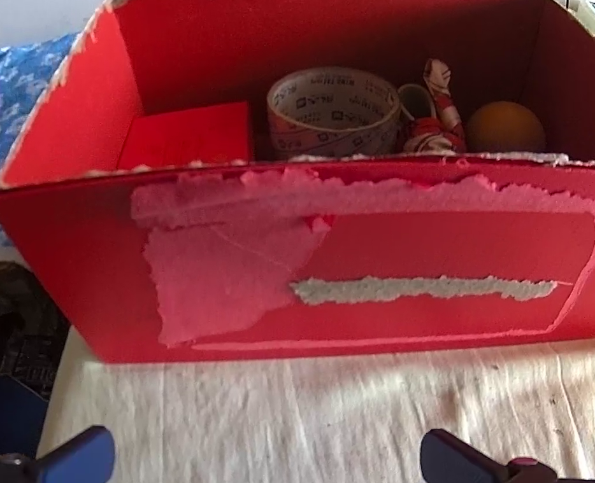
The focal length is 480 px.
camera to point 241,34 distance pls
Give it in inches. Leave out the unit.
11.0
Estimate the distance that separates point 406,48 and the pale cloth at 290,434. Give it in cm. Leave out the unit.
24.5
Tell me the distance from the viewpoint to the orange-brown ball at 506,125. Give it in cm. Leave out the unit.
27.6
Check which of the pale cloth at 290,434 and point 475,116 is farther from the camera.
point 475,116
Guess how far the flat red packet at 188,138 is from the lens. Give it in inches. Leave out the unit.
10.8
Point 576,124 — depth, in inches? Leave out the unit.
9.7
